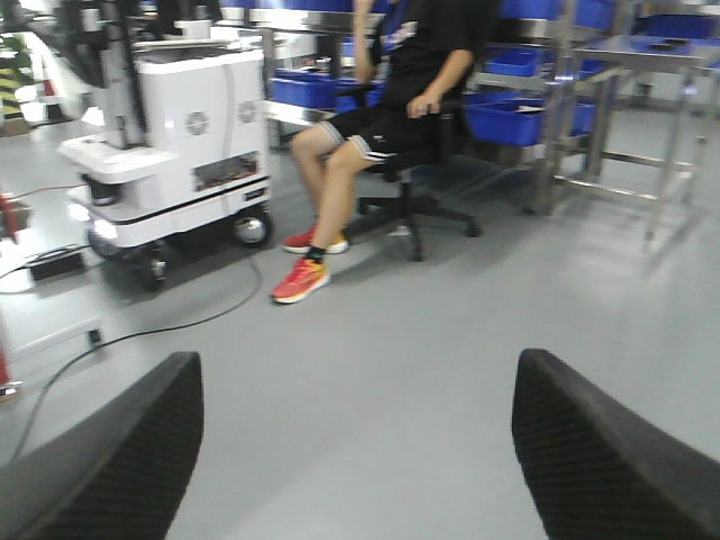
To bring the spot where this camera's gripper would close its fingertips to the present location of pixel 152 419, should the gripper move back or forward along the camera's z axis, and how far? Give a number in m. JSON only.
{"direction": "back", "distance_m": 0.028}

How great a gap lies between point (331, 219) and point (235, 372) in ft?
2.588

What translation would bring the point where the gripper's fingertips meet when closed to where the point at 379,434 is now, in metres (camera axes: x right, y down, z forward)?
(0.054, 0.446, 1.346)

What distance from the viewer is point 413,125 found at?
87.39 inches

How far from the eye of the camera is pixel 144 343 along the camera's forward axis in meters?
1.905

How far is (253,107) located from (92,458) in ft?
7.896

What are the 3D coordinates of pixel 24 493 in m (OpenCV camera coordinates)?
(-0.041, 0.030, 0.069)

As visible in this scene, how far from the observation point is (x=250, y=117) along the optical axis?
2365 millimetres

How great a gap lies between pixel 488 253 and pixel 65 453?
8.004 feet

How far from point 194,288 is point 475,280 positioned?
117.9 cm

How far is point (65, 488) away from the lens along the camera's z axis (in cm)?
7.1

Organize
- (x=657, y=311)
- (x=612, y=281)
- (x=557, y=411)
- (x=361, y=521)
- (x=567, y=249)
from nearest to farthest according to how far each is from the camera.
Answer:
(x=557, y=411) < (x=361, y=521) < (x=657, y=311) < (x=612, y=281) < (x=567, y=249)

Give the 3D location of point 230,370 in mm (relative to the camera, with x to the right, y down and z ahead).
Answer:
(-420, 378, 1810)

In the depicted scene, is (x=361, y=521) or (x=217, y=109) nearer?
(x=361, y=521)

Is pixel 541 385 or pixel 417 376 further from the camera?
pixel 417 376

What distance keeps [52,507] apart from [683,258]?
8.849 feet

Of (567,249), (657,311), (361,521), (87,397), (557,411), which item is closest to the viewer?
(557,411)

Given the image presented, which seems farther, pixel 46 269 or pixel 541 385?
pixel 46 269

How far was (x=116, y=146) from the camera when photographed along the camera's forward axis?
7.407ft

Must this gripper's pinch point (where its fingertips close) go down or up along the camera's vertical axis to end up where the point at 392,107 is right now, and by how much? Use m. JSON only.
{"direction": "up", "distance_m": 0.627}

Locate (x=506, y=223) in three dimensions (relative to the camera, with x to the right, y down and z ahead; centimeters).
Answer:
(72.4, -15.4, 272.2)

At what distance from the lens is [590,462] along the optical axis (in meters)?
0.087

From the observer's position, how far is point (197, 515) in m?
1.292

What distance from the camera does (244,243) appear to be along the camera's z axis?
8.674 feet

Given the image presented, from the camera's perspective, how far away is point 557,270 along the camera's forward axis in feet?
7.654

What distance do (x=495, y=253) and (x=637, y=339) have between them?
2.383 ft

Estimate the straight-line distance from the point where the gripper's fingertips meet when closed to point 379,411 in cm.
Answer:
148.2
